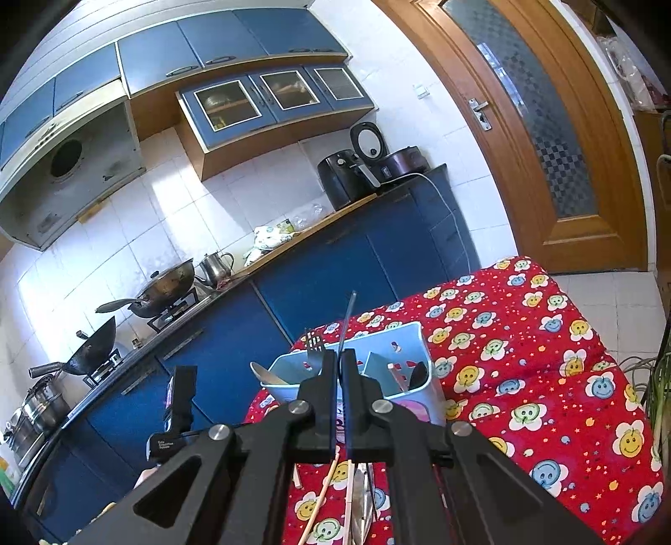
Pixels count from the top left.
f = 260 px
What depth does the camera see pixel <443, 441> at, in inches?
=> 2.5
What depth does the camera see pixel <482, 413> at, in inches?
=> 8.9
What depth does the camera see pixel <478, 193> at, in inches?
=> 48.4
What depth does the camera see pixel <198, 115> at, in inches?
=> 31.7
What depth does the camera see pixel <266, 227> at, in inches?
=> 36.2
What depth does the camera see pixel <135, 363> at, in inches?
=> 21.9
